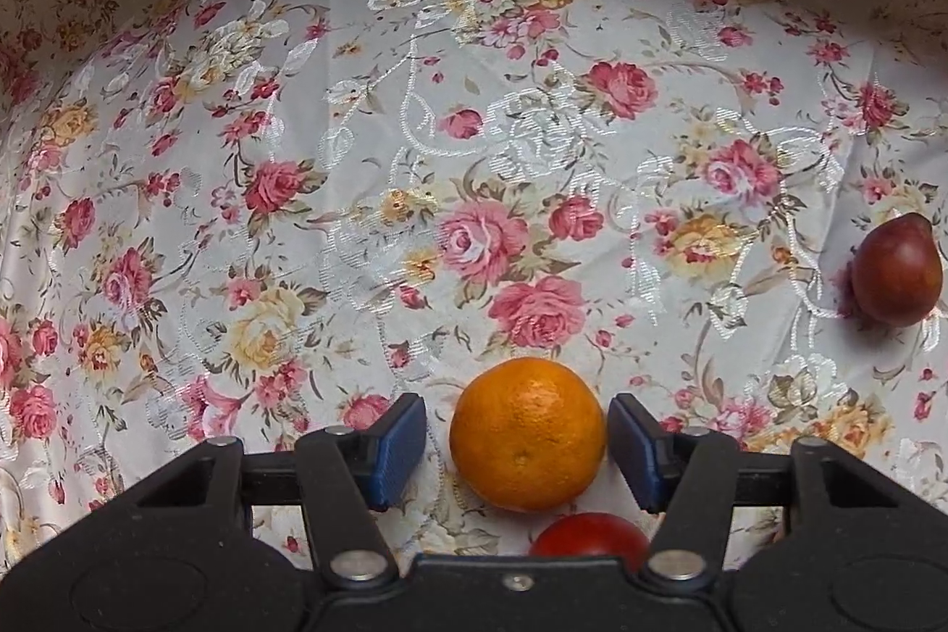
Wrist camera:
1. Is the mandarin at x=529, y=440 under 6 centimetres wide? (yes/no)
yes
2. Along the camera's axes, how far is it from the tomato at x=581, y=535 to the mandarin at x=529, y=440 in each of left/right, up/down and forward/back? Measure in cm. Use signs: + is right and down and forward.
-1.4, -3.0, -0.6
